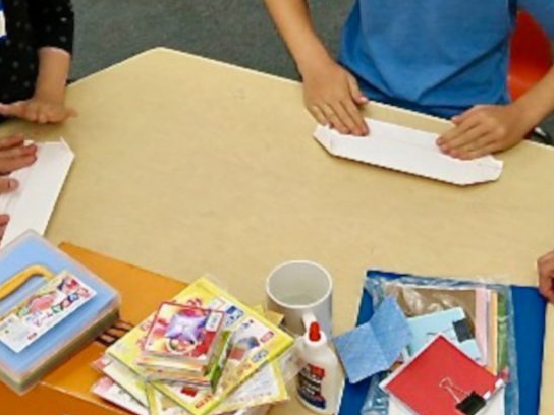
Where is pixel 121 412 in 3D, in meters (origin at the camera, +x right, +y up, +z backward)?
(-0.15, -0.20, -1.03)

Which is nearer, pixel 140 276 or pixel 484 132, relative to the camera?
pixel 140 276

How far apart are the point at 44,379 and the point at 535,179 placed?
73 cm

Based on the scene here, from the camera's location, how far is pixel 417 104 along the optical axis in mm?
1722

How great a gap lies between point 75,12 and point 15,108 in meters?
1.53

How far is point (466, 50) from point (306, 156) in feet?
1.28

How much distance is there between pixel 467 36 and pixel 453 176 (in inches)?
13.9

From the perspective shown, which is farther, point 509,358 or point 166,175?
point 166,175

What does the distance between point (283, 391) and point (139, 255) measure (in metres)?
0.36

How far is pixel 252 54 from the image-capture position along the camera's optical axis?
282 centimetres

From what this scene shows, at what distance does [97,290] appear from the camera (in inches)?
44.4

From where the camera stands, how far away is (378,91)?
1749 mm

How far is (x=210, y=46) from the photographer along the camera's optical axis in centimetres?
286

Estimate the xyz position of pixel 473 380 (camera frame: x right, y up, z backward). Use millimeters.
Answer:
(220, -195, -1170)

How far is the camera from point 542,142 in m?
1.64

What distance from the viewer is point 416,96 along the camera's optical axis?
1714 millimetres

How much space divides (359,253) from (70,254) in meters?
0.36

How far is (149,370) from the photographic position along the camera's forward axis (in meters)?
1.04

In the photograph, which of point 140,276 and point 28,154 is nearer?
point 140,276

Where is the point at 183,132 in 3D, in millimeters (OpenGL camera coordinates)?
(-134, 108, -1508)

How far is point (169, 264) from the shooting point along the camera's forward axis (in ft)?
4.31
